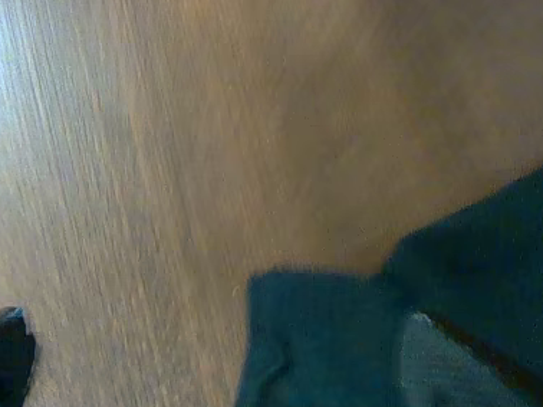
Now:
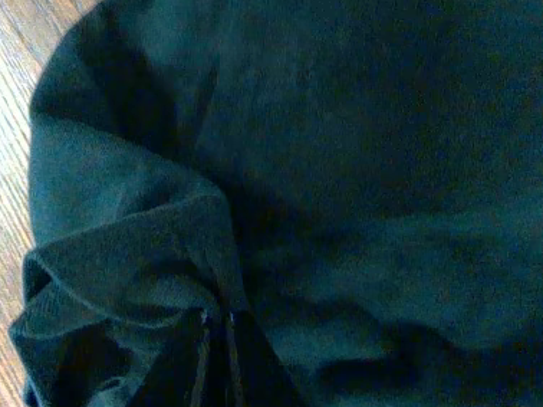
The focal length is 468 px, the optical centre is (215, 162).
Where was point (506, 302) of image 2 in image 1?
out of view
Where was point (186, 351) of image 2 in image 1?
on the gripper
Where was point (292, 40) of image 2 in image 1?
out of view
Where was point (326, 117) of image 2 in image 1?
out of view
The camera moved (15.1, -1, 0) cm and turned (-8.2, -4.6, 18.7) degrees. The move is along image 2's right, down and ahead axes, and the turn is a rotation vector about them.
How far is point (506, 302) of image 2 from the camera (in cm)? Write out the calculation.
Same point in image 1: out of view, so can't triangulate
Estimated depth ≈ 12.4 cm
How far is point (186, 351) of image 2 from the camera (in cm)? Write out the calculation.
Same point in image 1: it moves with the camera, so can't triangulate
Estimated depth ≈ 7.2 cm
